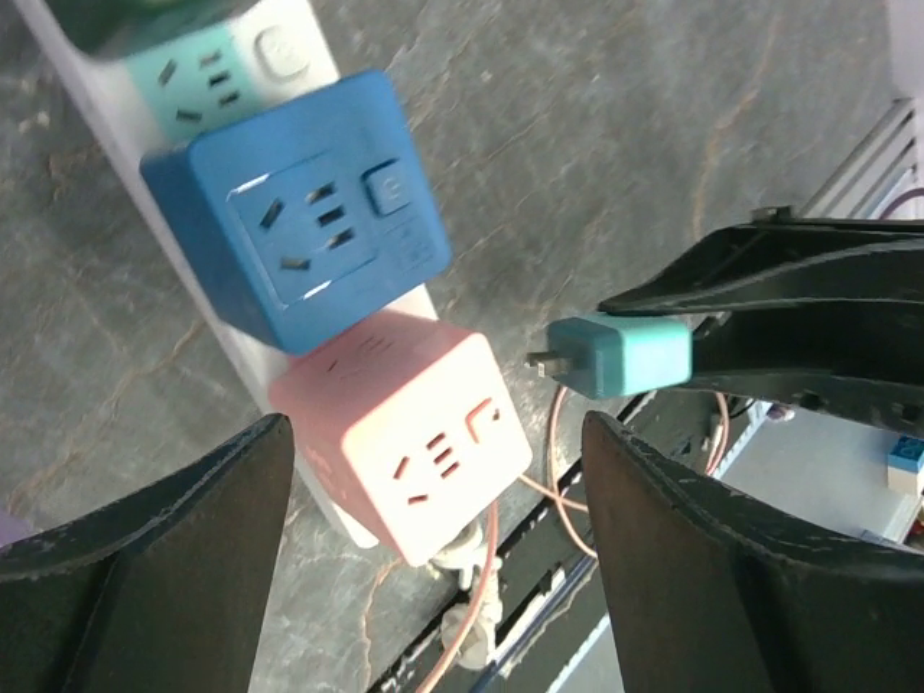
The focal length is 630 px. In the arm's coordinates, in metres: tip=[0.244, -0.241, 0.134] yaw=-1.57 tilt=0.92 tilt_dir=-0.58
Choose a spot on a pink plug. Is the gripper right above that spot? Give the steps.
Pink plug: at (396, 404)
Going straight down, the gripper lands at: (318, 381)
Offset right in the image ≈ 0.012 m
Offset up in the image ≈ -0.004 m
Image right, in the arm's axes = (cos(yaw), sin(yaw)) = (cos(-1.57), sin(-1.57)) = (0.001, -1.000)
Image up, in the arm's axes = (-sin(yaw), cos(yaw)) = (1.000, 0.001)
Move = offset right · image right + offset up · image up = 0.012 · (0.001, -1.000) + (-0.004) · (1.000, 0.001) = (-0.004, -0.012) m
Goal = tip + move = (0.244, -0.241) + (-0.004, -0.012) = (0.240, -0.253) m
Distance to move = √((-0.004)² + (-0.012)²) = 0.013 m
Lined up (within 0.02 m)? 0.013 < 0.02, so yes
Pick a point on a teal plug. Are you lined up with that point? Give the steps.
Teal plug: at (614, 357)
Going straight down, the gripper lands at: (318, 381)
Offset right in the image ≈ 0.104 m
Offset up in the image ≈ 0.001 m
Image right, in the arm's axes = (cos(yaw), sin(yaw)) = (cos(-1.57), sin(-1.57)) = (0.001, -1.000)
Image up, in the arm's axes = (-sin(yaw), cos(yaw)) = (1.000, 0.001)
Move = offset right · image right + offset up · image up = 0.104 · (0.001, -1.000) + 0.001 · (1.000, 0.001) = (0.001, -0.104) m
Goal = tip + move = (0.244, -0.241) + (0.001, -0.104) = (0.245, -0.345) m
Distance to move = √(0.001² + (-0.104)²) = 0.104 m
Lined up (within 0.02 m)? 0.104 ≥ 0.02, so no
